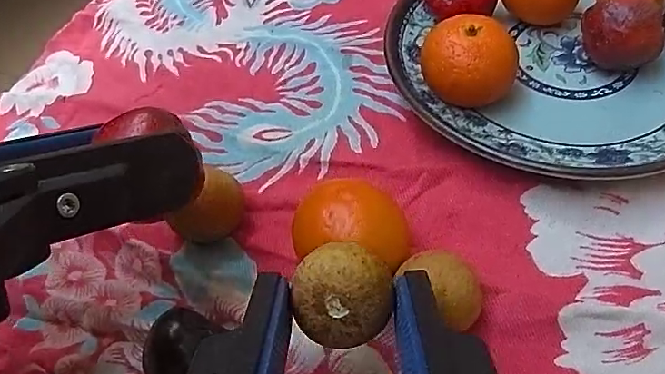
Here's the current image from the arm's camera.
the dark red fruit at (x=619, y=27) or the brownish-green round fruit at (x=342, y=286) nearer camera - the brownish-green round fruit
